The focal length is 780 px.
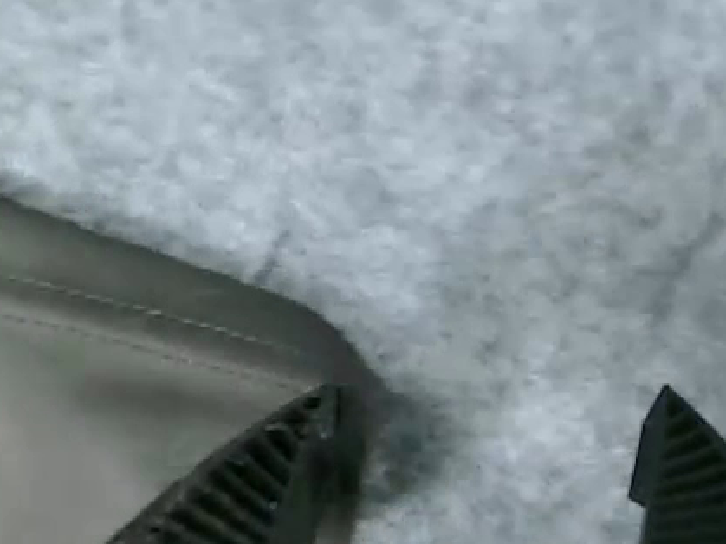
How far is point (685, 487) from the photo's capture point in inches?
3.87

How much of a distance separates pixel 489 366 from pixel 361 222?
3.5 centimetres

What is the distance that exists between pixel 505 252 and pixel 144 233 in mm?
60

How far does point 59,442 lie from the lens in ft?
0.449

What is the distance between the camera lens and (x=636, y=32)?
0.379 ft

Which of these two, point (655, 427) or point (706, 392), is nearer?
point (655, 427)

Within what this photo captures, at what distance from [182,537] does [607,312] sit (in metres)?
0.079

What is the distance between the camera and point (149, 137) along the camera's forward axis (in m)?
0.127

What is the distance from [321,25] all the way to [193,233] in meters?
0.040

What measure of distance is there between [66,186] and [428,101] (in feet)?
0.198

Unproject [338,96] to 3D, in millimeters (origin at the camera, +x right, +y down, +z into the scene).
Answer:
(-4, -27, 123)

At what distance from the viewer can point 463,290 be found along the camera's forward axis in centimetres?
13.4

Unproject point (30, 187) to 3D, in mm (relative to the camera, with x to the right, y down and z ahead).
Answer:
(-54, -14, 133)

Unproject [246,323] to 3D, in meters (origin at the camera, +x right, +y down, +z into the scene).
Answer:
(-0.019, 0.009, 0.133)

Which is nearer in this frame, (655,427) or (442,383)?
(655,427)

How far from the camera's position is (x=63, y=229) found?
13.4cm

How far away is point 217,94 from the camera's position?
0.406ft

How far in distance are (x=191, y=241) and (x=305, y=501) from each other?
0.161 ft

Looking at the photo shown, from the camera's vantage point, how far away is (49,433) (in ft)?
0.448

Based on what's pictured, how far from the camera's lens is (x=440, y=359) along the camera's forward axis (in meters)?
0.140
